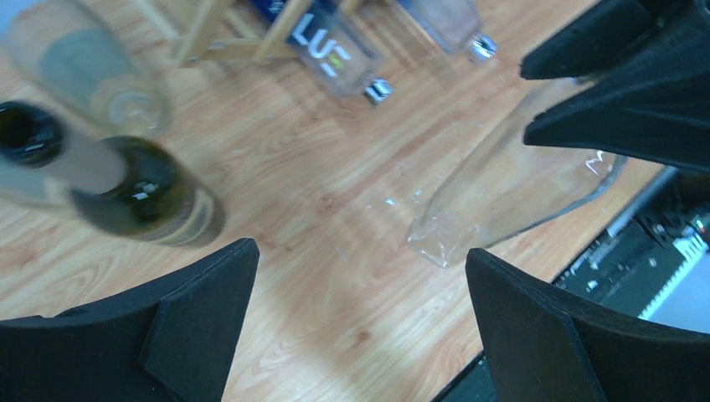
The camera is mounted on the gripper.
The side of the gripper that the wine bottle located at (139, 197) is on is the left.
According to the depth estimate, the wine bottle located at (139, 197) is 9.4 inches from the camera.
